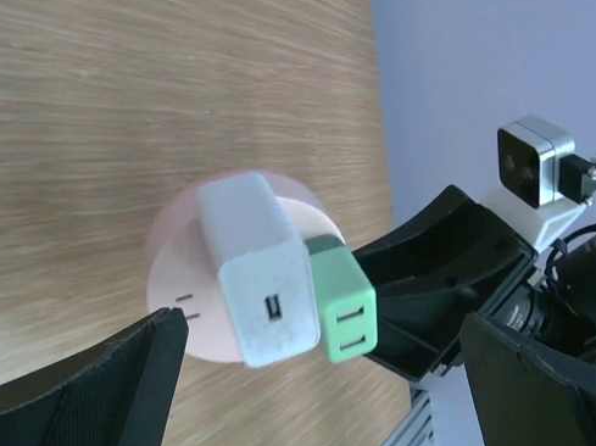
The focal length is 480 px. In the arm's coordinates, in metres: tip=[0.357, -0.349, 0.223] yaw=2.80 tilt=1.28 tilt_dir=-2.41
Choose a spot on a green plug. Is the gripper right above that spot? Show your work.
Green plug: pixel (350, 306)
Where the gripper would land: (240, 325)
Error right in the picture: about 0.046 m
Error up in the picture: about 0.008 m
Picture right, in the arm's axes = (cos(yaw), sin(yaw)) = (cos(2.80), sin(2.80)) = (-0.942, 0.335)
Picture up, in the arm's axes = (-sin(yaw), cos(yaw)) = (-0.335, -0.942)
Move = error right * picture right + error up * picture up = 0.046 * (-0.942, 0.335) + 0.008 * (-0.335, -0.942) = (-0.046, 0.008) m
Goal = tip + move = (0.357, -0.349) + (-0.046, 0.008) = (0.311, -0.341) m
Length of the move = sqrt((-0.046)^2 + 0.008^2) = 0.047 m
Lined up (within 0.02 m)? 0.047 >= 0.02, so no
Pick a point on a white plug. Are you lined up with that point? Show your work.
White plug: pixel (252, 271)
Where the gripper would land: (240, 325)
Error right in the picture: about -0.005 m (measured in the arm's xy plane; from this camera angle, the point appears right of the landing spot)
Error up in the picture: about 0.018 m
Picture right, in the arm's axes = (cos(yaw), sin(yaw)) = (cos(2.80), sin(2.80)) = (-0.942, 0.335)
Picture up, in the arm's axes = (-sin(yaw), cos(yaw)) = (-0.335, -0.942)
Move = error right * picture right + error up * picture up = -0.005 * (-0.942, 0.335) + 0.018 * (-0.335, -0.942) = (-0.001, -0.019) m
Goal = tip + move = (0.357, -0.349) + (-0.001, -0.019) = (0.356, -0.368) m
Length of the move = sqrt((-0.001)^2 + (-0.019)^2) = 0.019 m
Lined up (within 0.02 m)? 0.019 < 0.02, so yes
